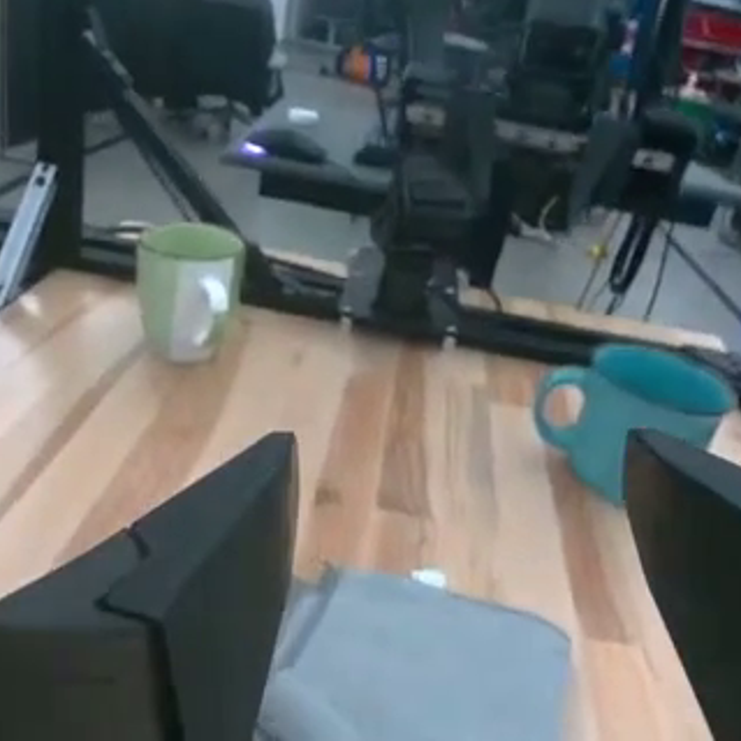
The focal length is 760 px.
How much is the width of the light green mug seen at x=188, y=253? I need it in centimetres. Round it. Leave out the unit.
8
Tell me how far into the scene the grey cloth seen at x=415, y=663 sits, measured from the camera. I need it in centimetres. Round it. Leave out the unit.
39
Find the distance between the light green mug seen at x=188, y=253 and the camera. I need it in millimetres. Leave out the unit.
652
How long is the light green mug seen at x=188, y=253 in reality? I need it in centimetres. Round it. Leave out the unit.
12
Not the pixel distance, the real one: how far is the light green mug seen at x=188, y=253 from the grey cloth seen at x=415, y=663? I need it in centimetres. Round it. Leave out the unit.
40
